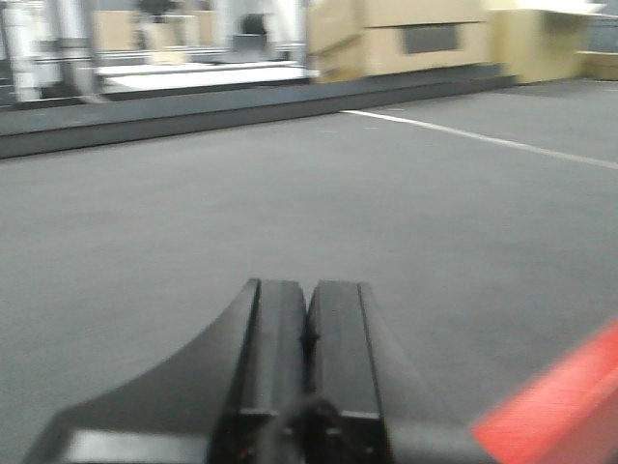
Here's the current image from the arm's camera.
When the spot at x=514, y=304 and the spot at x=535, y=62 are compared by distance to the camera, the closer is the spot at x=514, y=304.
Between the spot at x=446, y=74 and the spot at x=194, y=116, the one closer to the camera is the spot at x=194, y=116.
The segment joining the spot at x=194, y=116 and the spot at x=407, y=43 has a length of 64.7 centimeters.
